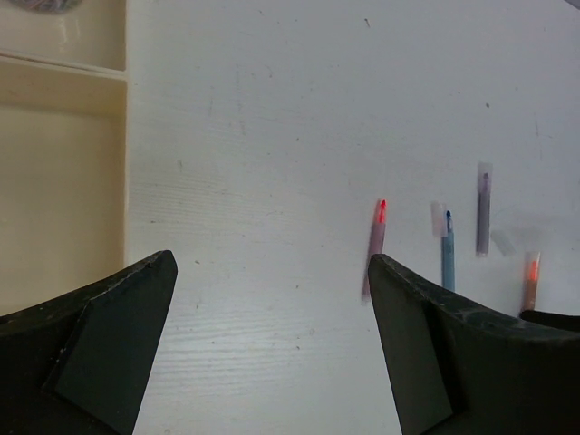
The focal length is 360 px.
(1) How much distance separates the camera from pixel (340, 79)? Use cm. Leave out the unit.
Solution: 36.2
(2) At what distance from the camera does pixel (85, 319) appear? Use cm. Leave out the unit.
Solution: 8.5
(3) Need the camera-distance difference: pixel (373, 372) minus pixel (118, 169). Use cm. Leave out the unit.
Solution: 9.5
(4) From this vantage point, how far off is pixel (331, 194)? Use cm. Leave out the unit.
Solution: 35.0
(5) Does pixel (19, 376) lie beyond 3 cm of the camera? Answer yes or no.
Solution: yes
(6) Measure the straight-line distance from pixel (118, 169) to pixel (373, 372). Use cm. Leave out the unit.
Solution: 30.5
